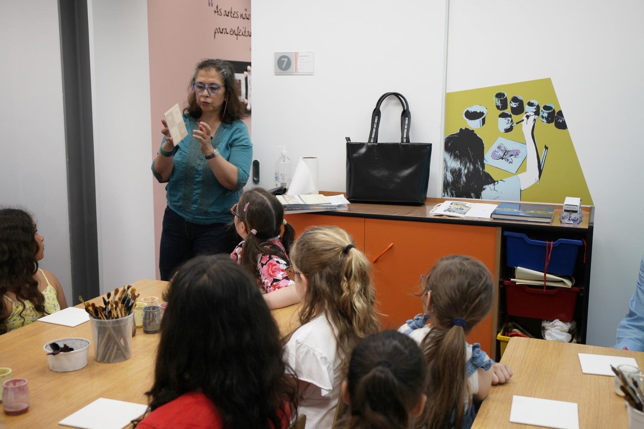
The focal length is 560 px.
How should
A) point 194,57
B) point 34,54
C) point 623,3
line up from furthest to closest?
1. point 194,57
2. point 34,54
3. point 623,3

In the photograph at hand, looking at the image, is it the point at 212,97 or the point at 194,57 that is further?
the point at 194,57

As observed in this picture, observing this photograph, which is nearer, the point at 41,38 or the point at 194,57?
the point at 41,38

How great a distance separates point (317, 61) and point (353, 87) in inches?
10.8

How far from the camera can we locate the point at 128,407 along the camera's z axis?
1334 mm

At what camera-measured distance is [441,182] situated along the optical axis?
3.19m

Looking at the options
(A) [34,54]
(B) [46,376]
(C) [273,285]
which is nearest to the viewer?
(B) [46,376]

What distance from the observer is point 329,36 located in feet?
10.7

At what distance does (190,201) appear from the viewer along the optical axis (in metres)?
2.80

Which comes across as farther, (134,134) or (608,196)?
(134,134)

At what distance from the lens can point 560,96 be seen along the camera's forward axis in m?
2.90

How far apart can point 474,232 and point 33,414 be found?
1.95 m

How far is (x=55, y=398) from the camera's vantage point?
53.9 inches

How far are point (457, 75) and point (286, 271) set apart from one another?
159cm

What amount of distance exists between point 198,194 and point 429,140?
4.22 feet

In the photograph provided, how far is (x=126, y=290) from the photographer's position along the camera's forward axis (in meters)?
1.66

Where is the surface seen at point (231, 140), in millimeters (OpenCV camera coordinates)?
(-460, -378, 2854)

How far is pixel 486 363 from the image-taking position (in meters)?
1.48

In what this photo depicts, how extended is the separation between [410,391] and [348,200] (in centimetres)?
223

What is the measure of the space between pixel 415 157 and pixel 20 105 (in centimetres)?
227

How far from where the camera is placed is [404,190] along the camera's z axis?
9.76ft

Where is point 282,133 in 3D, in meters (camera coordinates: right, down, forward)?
(-0.24, -0.50, 3.44)

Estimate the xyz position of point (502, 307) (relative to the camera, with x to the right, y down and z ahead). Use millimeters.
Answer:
(885, 456, 2766)
